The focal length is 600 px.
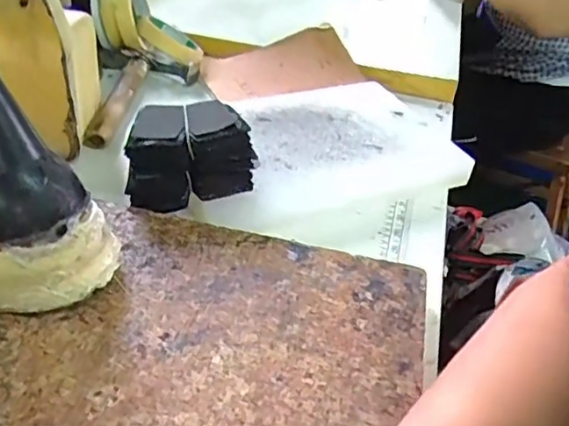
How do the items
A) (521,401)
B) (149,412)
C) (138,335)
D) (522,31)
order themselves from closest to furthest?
(521,401)
(149,412)
(138,335)
(522,31)

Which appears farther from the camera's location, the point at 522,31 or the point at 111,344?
the point at 522,31

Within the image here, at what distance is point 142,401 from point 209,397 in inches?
1.62

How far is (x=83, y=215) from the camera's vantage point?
41.4 centimetres

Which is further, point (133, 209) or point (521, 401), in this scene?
point (133, 209)

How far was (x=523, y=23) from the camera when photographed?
3.671ft

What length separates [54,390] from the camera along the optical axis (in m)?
0.373

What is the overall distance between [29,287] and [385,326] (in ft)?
0.819

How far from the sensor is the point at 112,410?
0.366 m

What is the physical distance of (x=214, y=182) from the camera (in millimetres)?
523

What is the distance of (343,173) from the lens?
60.3 centimetres

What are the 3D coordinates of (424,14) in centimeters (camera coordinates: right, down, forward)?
(23.6, -33.5, 101.6)

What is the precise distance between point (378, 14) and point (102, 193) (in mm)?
654

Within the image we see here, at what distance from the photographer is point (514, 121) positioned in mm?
1295

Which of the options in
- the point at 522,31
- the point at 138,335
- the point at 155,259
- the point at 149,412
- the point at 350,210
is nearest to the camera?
the point at 149,412

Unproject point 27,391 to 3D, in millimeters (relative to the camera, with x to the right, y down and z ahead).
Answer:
(-157, 109, 370)

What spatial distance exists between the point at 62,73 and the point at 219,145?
0.170 m

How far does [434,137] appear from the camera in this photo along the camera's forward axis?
66.9cm

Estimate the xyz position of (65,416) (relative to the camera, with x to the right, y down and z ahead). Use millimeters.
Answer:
(-131, 122, 360)

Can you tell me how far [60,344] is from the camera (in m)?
0.399

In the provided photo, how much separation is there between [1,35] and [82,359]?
0.328 m

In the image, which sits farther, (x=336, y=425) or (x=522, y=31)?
(x=522, y=31)

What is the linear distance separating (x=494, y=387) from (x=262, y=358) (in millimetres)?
166
